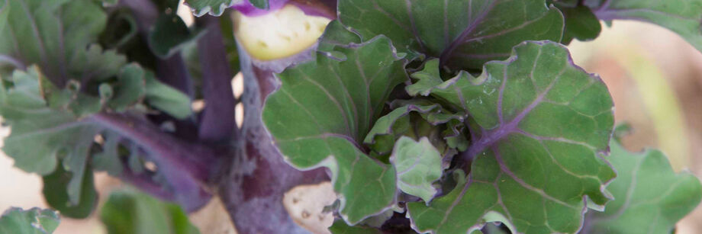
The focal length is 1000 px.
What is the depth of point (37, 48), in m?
0.363
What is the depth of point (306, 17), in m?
0.308
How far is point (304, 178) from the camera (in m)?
0.331
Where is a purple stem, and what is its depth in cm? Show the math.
Location: (215, 84)
Edges: (210, 17), (220, 142)
Size in pixels = √((220 − 210)² + (142 − 17)²) = 125 px
Physical size ≈ 4.8 cm
Depth = focal length × physical size ÷ size in pixels = 1000 × 4.8 ÷ 125 = 38.4 cm
